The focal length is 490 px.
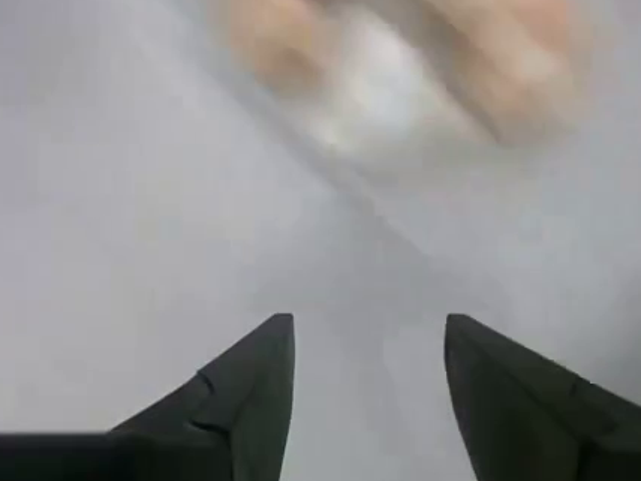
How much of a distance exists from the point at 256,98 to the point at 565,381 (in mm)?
194

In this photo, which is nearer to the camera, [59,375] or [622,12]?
[622,12]

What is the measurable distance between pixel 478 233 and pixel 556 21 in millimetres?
103

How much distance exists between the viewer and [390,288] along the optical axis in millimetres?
236

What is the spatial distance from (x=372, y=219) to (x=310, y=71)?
0.247 ft

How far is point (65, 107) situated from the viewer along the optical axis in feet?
0.777

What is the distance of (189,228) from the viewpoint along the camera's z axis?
23.8cm

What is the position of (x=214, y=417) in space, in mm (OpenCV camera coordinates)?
(-13, 22, 62)

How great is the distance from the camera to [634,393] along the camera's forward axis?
0.760 feet

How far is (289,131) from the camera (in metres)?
0.233

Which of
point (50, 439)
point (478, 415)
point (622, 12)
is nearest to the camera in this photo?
point (50, 439)

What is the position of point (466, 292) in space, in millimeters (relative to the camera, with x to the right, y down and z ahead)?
(71, 25, 234)

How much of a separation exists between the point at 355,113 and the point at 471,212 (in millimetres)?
72

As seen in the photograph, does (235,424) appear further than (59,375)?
No

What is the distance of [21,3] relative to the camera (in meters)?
0.235

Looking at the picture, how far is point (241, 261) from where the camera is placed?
0.780 feet

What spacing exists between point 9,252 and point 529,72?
26.5 cm

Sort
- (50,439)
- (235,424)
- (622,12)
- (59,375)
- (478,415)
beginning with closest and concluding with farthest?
(50,439)
(235,424)
(478,415)
(622,12)
(59,375)

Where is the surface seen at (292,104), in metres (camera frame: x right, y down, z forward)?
(-0.013, -0.064, 0.232)

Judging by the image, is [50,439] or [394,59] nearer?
[50,439]

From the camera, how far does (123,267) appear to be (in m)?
0.240

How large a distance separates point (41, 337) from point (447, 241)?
0.675 feet

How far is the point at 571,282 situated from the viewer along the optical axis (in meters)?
0.232
